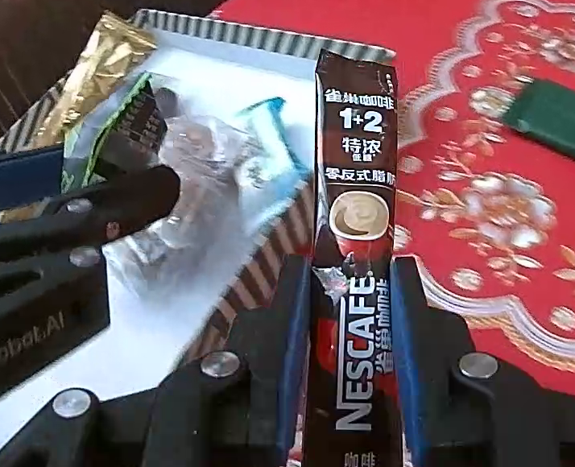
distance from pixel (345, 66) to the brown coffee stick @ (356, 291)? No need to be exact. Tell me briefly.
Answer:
Somewhere around 7 centimetres.
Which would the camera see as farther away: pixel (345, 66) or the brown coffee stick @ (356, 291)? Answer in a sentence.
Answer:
Pixel (345, 66) sits farther back.
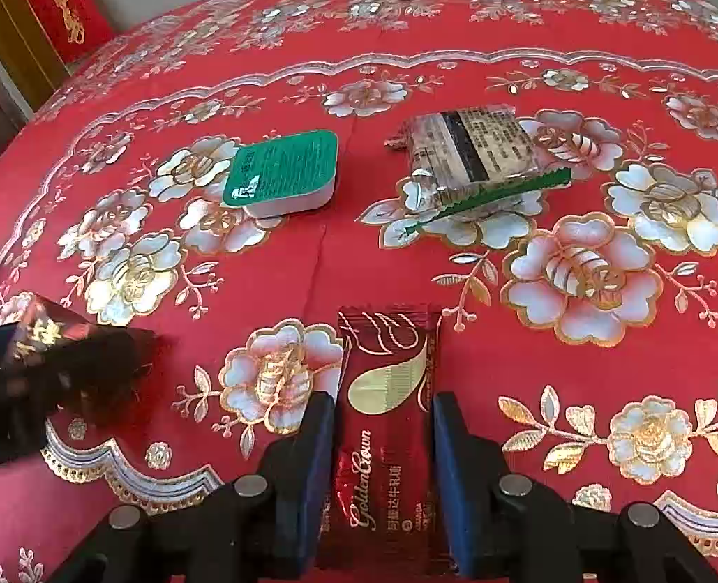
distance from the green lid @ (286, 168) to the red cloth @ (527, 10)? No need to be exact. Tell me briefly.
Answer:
Somewhere around 25 centimetres.
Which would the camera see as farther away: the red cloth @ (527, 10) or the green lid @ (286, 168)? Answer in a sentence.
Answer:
The red cloth sits farther back.
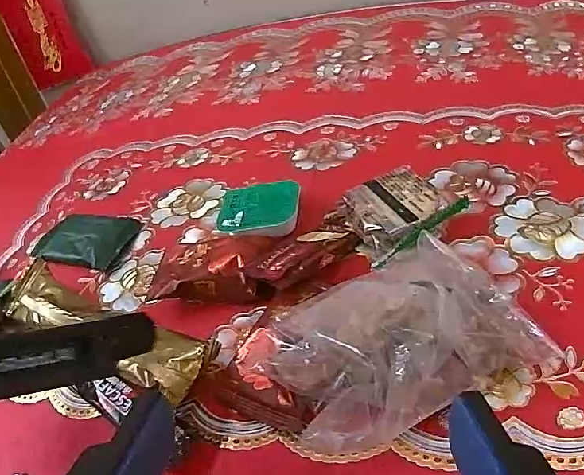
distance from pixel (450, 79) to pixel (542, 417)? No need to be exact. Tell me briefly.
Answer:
Somewhere around 32 centimetres.
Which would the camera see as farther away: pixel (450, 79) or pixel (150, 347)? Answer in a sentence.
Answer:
Pixel (450, 79) sits farther back.
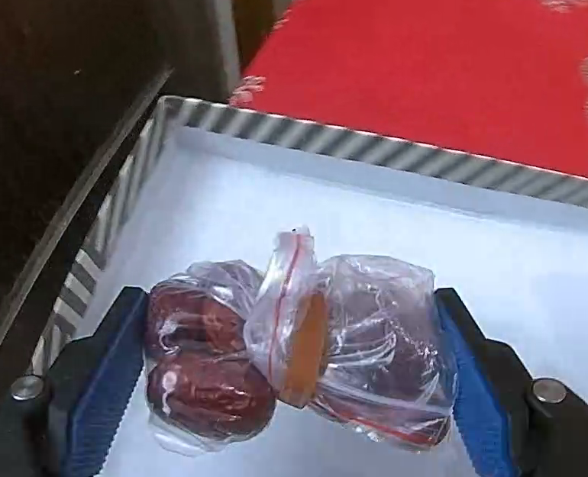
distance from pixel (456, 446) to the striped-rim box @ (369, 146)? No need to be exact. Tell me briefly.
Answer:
Somewhere around 13 centimetres.
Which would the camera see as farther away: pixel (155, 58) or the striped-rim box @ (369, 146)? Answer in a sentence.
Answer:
Pixel (155, 58) sits farther back.
